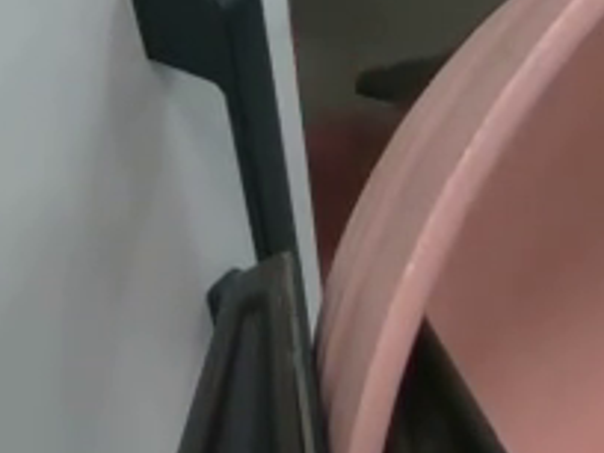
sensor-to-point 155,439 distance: 253 mm
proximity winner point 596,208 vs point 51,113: point 596,208
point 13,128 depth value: 179 mm
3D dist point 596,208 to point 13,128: 103 mm
